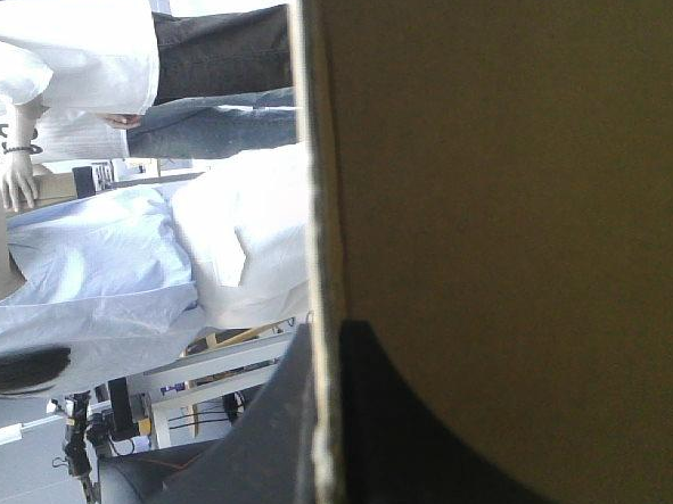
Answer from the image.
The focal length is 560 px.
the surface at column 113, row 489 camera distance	1.375 m
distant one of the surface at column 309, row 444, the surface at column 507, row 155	the surface at column 507, row 155
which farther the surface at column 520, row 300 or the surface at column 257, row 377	the surface at column 257, row 377
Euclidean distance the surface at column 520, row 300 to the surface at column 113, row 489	1.460 m
